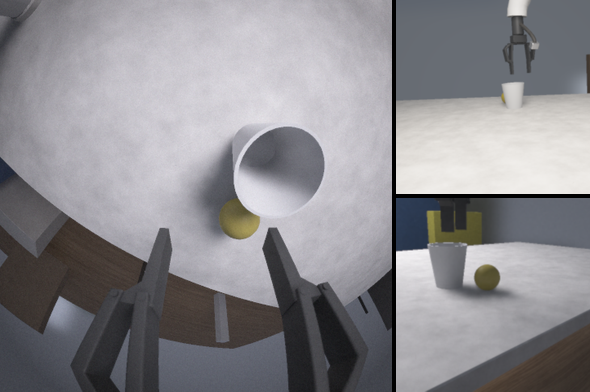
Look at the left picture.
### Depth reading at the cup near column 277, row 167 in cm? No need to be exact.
20 cm

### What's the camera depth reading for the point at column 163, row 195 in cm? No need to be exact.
25 cm

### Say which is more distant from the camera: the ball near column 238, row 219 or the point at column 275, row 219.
The point at column 275, row 219

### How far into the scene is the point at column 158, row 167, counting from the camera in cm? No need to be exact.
23 cm

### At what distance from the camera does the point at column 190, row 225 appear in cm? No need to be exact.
28 cm

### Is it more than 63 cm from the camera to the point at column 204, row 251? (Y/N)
N

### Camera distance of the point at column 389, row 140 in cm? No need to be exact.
18 cm

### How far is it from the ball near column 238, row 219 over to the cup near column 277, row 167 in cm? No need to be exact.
8 cm

